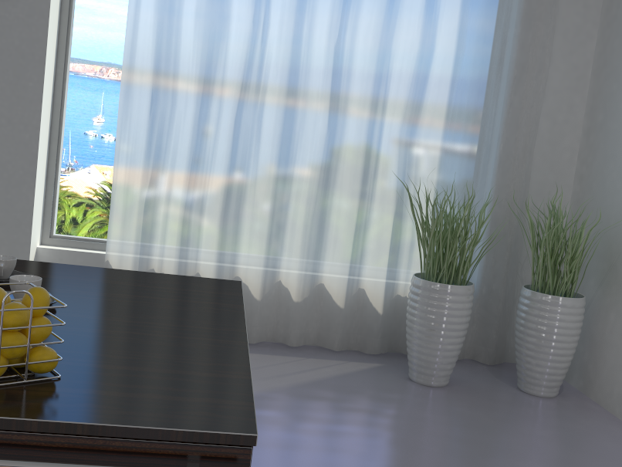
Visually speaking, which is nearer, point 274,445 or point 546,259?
point 274,445

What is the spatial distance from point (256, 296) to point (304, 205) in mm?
686

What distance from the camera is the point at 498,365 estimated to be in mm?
4863

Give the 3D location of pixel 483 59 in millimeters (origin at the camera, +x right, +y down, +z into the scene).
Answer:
(1161, -1169, 4592)

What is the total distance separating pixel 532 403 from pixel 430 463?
4.22 feet

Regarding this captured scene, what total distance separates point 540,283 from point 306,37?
2149mm

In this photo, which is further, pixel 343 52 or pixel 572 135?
pixel 572 135

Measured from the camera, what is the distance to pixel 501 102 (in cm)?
464

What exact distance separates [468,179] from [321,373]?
1656mm

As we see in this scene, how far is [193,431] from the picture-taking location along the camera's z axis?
114 centimetres

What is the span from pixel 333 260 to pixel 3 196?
2148 mm

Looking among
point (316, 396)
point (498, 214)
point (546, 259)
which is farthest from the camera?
point (498, 214)

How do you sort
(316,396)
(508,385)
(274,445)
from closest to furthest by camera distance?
(274,445) < (316,396) < (508,385)

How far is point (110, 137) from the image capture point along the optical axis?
179 inches

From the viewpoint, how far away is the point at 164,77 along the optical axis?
4.35 metres

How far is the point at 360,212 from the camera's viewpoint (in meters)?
4.60

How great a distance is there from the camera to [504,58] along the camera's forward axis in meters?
4.56

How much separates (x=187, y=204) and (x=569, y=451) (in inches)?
104

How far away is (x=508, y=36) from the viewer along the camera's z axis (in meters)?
4.55

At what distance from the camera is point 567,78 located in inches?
187

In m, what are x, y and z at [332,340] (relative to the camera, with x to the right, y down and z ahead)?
(0.14, 0.73, 4.68)

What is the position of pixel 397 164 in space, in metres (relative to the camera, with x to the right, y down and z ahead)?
(0.58, -0.46, 4.56)

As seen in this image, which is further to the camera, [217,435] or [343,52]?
[343,52]
